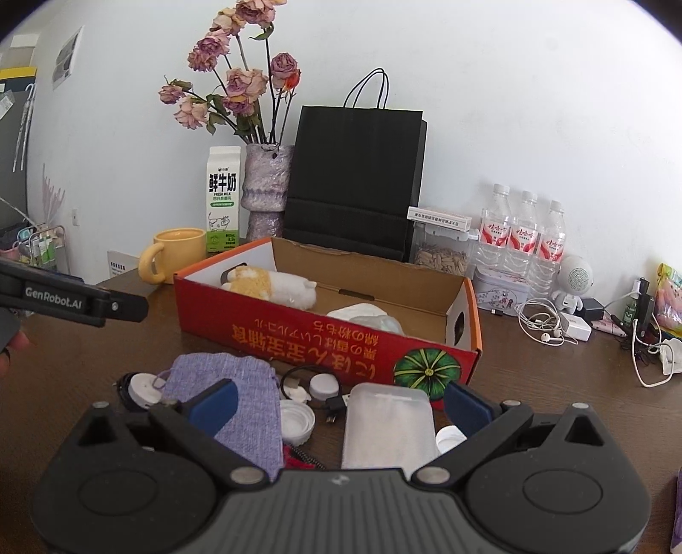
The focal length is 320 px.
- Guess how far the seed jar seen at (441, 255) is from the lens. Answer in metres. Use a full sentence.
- Along the camera's viewing axis, the seed jar seen at (441, 255) is 0.540 metres out.
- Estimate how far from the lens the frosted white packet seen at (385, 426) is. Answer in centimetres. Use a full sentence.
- In camera coordinates, the frosted white packet seen at (385, 426) has a depth of 19.2 centimetres.
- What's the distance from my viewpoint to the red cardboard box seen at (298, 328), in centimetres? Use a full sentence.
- In camera coordinates, the red cardboard box seen at (298, 328) has a depth of 28.8 centimetres.
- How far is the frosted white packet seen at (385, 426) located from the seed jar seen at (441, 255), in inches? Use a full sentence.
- In the real scene, the frosted white packet seen at (385, 426) and the seed jar seen at (441, 255) are separated by 16.3 inches, point to point.
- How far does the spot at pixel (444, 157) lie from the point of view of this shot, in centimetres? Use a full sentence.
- The z-distance from the camera to the spot at pixel (444, 157) is 57.7 centimetres.
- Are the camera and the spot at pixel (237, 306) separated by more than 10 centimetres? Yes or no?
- yes
